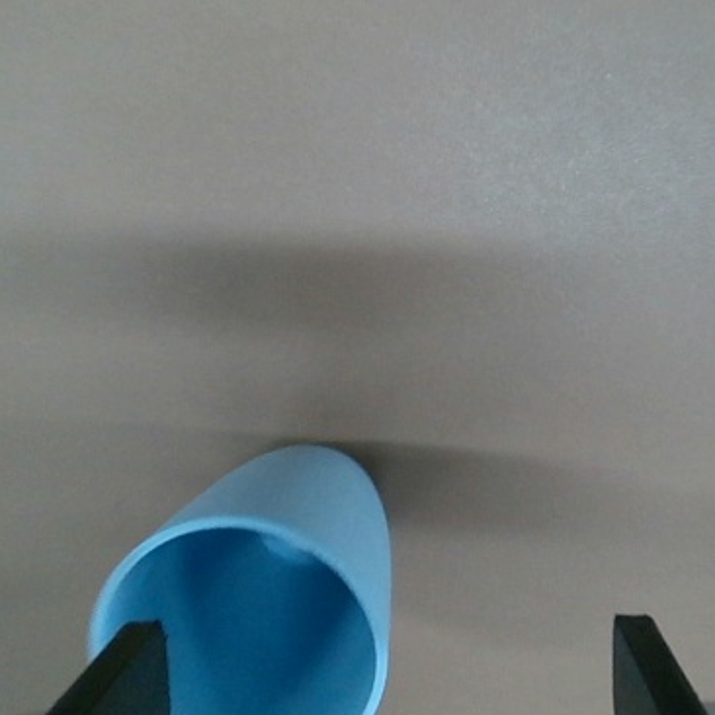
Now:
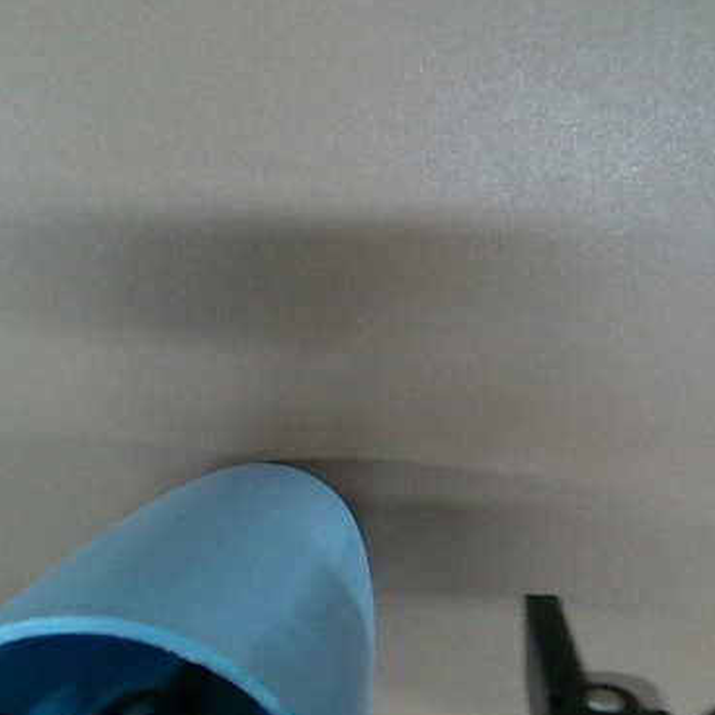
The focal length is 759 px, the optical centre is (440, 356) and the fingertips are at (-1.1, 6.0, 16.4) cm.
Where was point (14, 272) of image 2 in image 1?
[79, 287]
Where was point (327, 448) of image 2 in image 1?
[348, 430]
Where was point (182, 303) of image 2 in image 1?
[232, 318]
